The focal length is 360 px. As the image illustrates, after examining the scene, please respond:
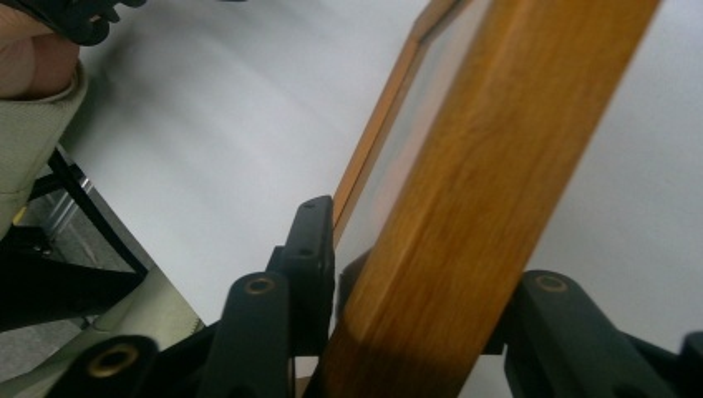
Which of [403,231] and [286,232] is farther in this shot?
[286,232]

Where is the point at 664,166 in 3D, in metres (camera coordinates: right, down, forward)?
(0.122, -0.012, 0.139)

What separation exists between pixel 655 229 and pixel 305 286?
5.66 inches

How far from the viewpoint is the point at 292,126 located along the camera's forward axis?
19.2 cm

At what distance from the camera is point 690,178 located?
0.137 metres

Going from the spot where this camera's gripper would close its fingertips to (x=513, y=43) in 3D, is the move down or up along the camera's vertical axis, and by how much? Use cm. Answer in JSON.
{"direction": "up", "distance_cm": 2.9}

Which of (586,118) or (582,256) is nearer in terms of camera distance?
(586,118)

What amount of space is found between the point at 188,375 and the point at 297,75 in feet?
0.540

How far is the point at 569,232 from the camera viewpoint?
5.82 inches

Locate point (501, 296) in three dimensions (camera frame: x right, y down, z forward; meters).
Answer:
(0.025, 0.016, 0.059)

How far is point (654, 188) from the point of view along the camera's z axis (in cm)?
14.0

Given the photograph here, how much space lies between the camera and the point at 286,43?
19.7 cm

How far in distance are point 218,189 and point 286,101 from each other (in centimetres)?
6.2

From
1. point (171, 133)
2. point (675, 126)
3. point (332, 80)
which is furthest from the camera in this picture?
point (171, 133)

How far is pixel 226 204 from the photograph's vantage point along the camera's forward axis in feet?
0.658

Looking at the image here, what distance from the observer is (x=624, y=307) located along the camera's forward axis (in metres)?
0.140

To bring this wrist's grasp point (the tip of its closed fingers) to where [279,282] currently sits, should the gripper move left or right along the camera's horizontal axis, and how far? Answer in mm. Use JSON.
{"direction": "left", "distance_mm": 23}

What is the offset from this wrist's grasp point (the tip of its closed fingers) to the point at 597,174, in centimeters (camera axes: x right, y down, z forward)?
(9.2, -1.6, 3.4)

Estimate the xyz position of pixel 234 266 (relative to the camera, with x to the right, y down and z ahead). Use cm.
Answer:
(-6.3, 3.7, 19.6)

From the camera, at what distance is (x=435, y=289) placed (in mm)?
58

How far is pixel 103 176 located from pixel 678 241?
0.988ft

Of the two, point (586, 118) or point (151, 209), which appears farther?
point (151, 209)

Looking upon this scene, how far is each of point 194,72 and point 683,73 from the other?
237 millimetres

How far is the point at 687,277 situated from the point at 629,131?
0.194 ft

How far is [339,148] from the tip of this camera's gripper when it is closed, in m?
0.079

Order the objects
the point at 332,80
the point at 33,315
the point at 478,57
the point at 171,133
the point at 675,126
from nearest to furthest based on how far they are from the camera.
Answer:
1. the point at 478,57
2. the point at 675,126
3. the point at 332,80
4. the point at 171,133
5. the point at 33,315

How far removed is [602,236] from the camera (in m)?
0.144
